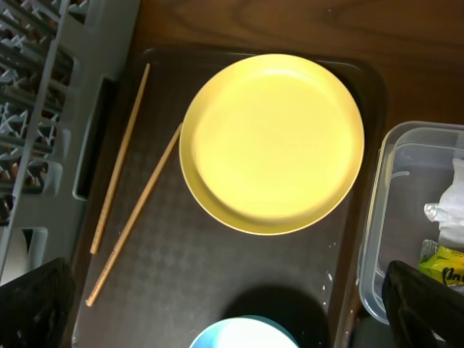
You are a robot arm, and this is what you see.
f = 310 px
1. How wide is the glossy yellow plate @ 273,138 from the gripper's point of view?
18.9 centimetres
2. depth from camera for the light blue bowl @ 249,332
30.2 centimetres
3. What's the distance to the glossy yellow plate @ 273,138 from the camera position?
33.5 centimetres
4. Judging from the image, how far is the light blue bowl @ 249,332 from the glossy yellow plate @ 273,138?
19.5 centimetres
